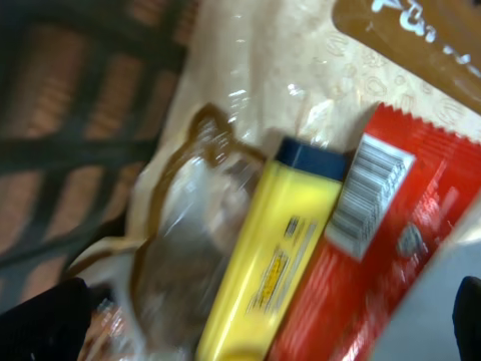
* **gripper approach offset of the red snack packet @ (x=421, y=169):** 0.9cm.
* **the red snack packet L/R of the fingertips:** Right.
